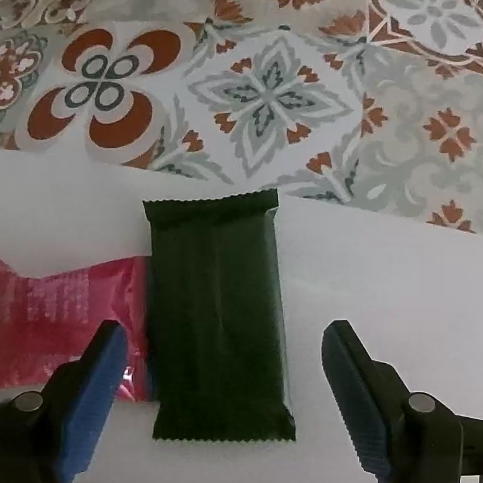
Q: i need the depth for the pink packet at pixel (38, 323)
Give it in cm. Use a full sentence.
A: The depth of the pink packet at pixel (38, 323) is 12.6 cm.
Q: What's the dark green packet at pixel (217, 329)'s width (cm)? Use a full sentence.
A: To grasp the dark green packet at pixel (217, 329), the gripper must open about 4.9 cm.
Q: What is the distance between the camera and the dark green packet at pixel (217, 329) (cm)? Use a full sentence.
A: In camera coordinates, the dark green packet at pixel (217, 329) has a depth of 13.1 cm.
